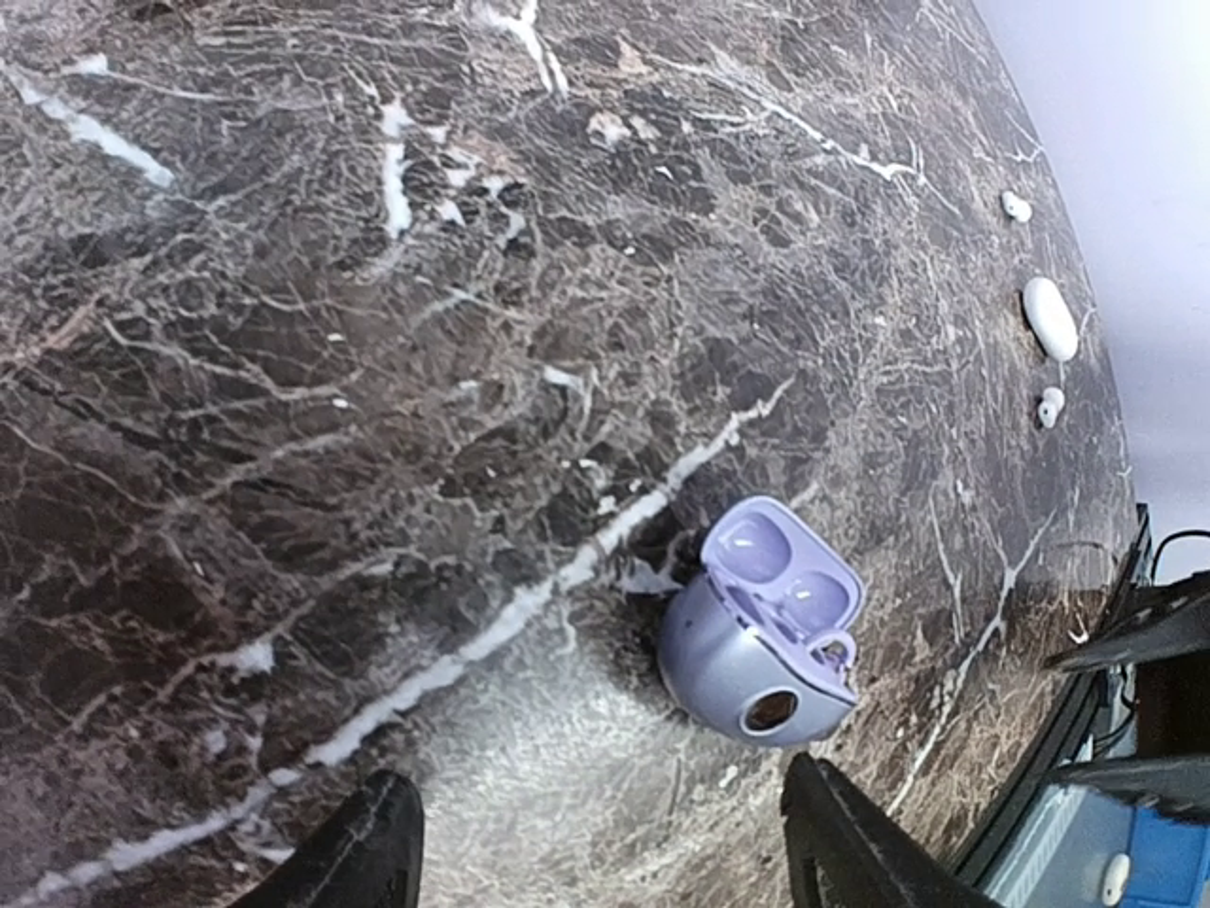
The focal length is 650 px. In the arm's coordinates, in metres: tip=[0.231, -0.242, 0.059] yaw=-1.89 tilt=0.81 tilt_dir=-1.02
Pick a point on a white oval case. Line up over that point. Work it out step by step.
White oval case: pixel (1050, 318)
Where the gripper would land: (478, 734)
Error right in the picture ≈ 0.376 m
Error up in the picture ≈ 0.181 m
Picture right, in the arm's axes = (cos(yaw), sin(yaw)) = (cos(-1.89), sin(-1.89)) = (-0.314, -0.949)
Picture up, in the arm's axes = (-sin(yaw), cos(yaw)) = (0.949, -0.314)
Move = error right · picture right + error up · picture up = 0.376 · (-0.314, -0.949) + 0.181 · (0.949, -0.314) = (0.054, -0.414) m
New position = tip + move = (0.231, -0.242) + (0.054, -0.414) = (0.285, -0.656) m
Length of the move = √(0.054² + (-0.414)²) = 0.418 m
Already lined up (within 0.02 m)? 0.418 ≥ 0.02, so no
